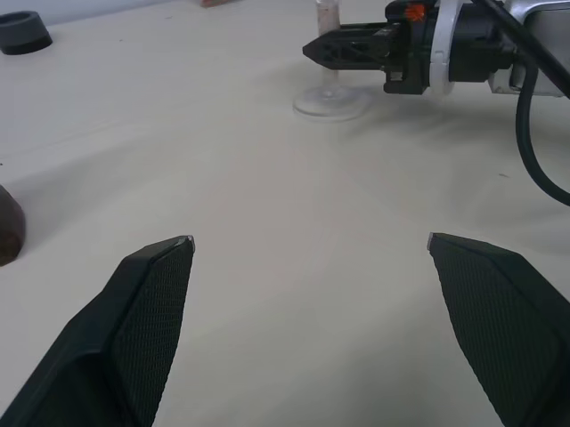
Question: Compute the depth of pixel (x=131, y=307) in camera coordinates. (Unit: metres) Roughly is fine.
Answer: 0.06 m

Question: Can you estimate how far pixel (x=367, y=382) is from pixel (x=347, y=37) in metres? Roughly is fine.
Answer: 0.23 m

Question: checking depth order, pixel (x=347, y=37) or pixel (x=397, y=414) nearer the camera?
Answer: pixel (x=397, y=414)

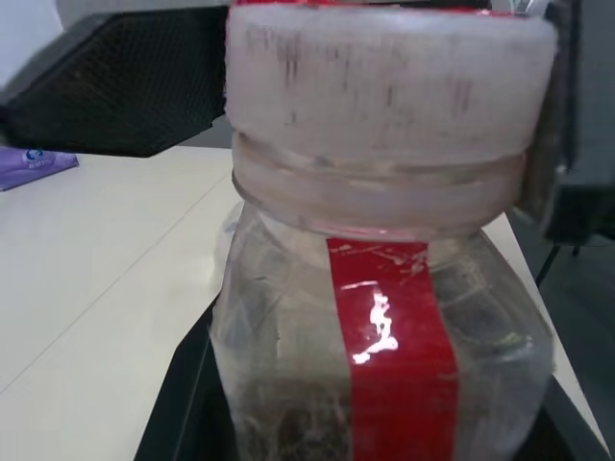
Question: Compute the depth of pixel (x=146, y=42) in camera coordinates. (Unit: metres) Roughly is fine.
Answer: 0.06 m

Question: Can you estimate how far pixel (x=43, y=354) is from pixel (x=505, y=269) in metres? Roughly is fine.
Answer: 0.35 m

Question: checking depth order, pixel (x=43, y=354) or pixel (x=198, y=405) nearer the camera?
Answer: pixel (x=198, y=405)

